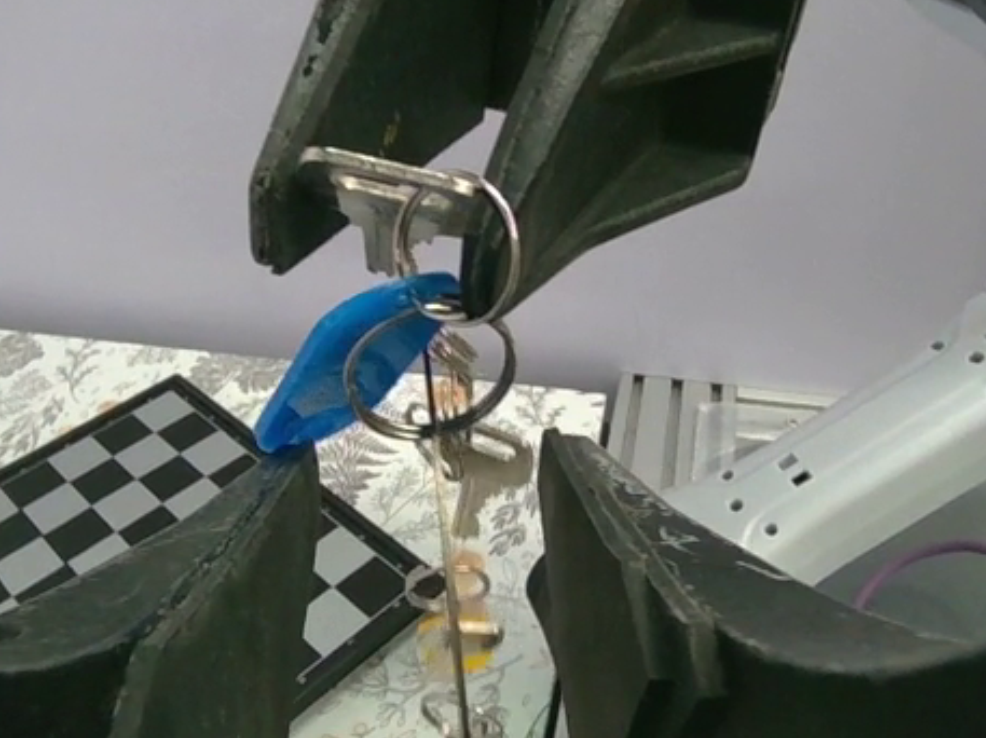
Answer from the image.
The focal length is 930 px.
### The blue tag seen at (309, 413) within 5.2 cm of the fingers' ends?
Yes

